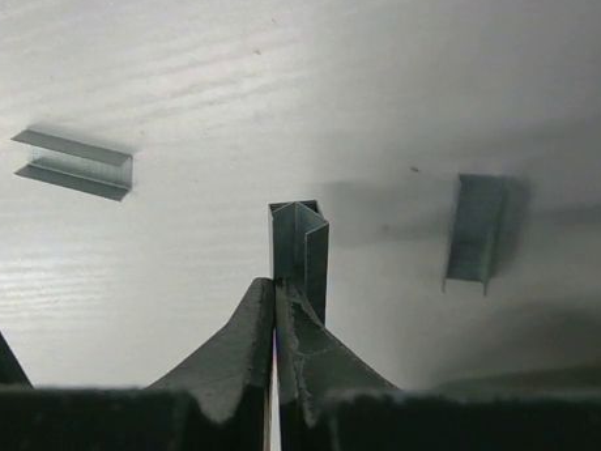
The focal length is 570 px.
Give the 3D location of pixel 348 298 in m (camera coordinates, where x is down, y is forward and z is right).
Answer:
(0.024, 0.187, 0.015)

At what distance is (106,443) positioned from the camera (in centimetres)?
3.2

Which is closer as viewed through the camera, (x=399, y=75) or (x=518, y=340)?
(x=399, y=75)

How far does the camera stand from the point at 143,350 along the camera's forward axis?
217 mm

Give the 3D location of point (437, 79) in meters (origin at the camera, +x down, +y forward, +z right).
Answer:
(-0.038, 0.146, 0.035)

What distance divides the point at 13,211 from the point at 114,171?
4.7 centimetres

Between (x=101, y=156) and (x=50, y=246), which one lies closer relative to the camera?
(x=101, y=156)

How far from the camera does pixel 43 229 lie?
19.4 cm

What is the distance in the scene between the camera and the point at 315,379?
3.20 inches

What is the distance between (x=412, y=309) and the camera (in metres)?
0.185

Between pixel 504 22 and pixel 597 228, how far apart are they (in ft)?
0.210

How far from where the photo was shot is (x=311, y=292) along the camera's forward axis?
142 millimetres

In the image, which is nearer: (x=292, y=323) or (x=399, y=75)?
(x=292, y=323)

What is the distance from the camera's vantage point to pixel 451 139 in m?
0.154

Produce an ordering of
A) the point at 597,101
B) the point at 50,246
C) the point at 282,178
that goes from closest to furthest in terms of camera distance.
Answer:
the point at 597,101, the point at 282,178, the point at 50,246

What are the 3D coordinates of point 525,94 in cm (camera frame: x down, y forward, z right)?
(-3.3, 14.4, 5.7)

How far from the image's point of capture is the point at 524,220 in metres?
0.162

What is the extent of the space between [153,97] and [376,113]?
0.064 metres

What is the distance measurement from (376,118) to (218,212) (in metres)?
0.058

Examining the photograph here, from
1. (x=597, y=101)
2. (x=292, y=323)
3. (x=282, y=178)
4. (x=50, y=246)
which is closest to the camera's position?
(x=292, y=323)

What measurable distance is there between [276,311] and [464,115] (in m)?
0.074

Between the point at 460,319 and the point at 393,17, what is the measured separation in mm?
97

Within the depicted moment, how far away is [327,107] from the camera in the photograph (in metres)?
0.155
